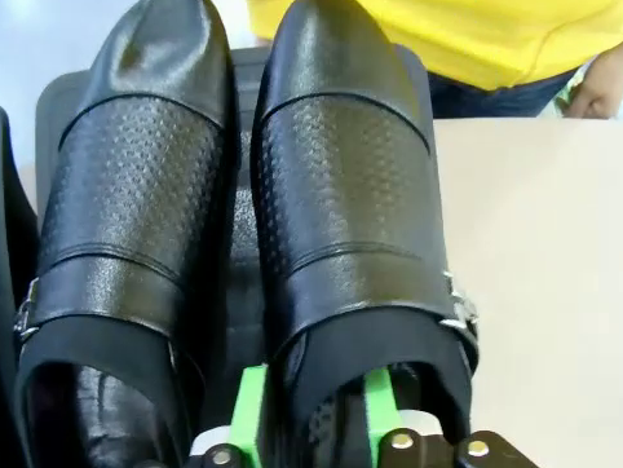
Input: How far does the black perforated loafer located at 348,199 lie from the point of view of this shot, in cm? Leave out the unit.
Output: 14.8
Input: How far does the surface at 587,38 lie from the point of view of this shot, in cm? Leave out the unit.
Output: 36.1
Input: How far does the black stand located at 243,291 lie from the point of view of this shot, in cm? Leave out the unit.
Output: 22.8
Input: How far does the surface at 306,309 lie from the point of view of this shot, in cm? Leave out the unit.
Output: 12.5
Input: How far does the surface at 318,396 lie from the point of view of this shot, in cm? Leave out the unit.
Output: 11.2
